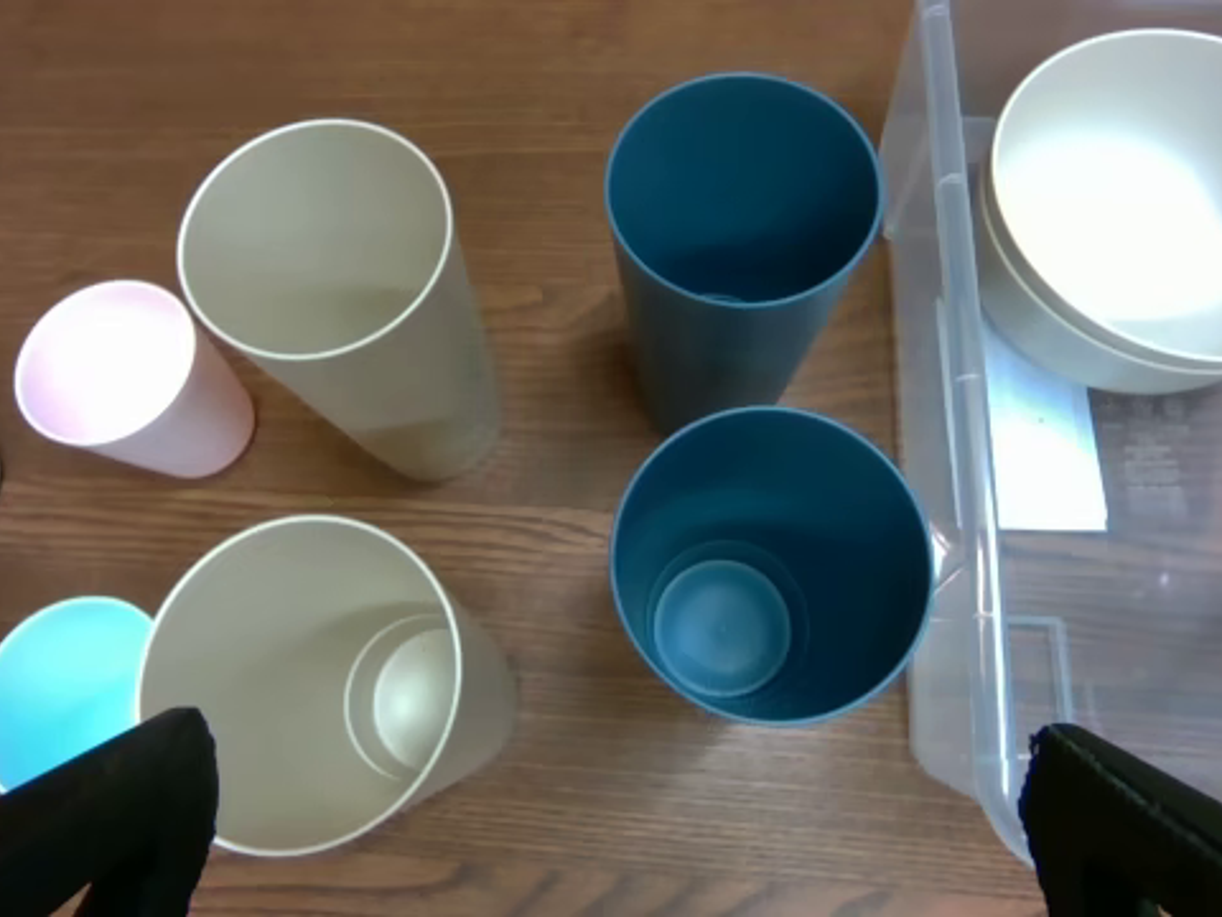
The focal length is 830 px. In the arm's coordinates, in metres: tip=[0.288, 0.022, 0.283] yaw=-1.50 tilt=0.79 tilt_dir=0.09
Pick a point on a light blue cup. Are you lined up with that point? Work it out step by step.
Light blue cup: at (54, 699)
Going straight down, the gripper lands at: (637, 749)
Error right in the image: about -0.239 m
Error up in the image: about 0.017 m
Image right, in the arm's axes = (cos(yaw), sin(yaw)) = (cos(-1.50), sin(-1.50)) = (0.071, -0.997)
Image up, in the arm's axes = (-sin(yaw), cos(yaw)) = (0.997, 0.071)
Move = error right * image right + error up * image up = -0.239 * (0.071, -0.997) + 0.017 * (0.997, 0.071) = (0.000, 0.239) m
Target = tip + move = (0.288, 0.022) + (0.000, 0.239) = (0.288, 0.261) m
Length of the move = sqrt(0.000^2 + 0.239^2) = 0.239 m
Lined up (within 0.02 m)? 0.239 >= 0.02, so no
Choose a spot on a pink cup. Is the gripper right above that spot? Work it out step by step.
Pink cup: at (128, 390)
Going straight down, the gripper lands at: (637, 749)
Error right in the image: about -0.227 m
Error up in the image: about 0.148 m
Image right, in the arm's axes = (cos(yaw), sin(yaw)) = (cos(-1.50), sin(-1.50)) = (0.071, -0.997)
Image up, in the arm's axes = (-sin(yaw), cos(yaw)) = (0.997, 0.071)
Move = error right * image right + error up * image up = -0.227 * (0.071, -0.997) + 0.148 * (0.997, 0.071) = (0.131, 0.237) m
Target = tip + move = (0.288, 0.022) + (0.131, 0.237) = (0.419, 0.259) m
Length of the move = sqrt(0.131^2 + 0.237^2) = 0.271 m
Lined up (within 0.02 m)? 0.271 >= 0.02, so no
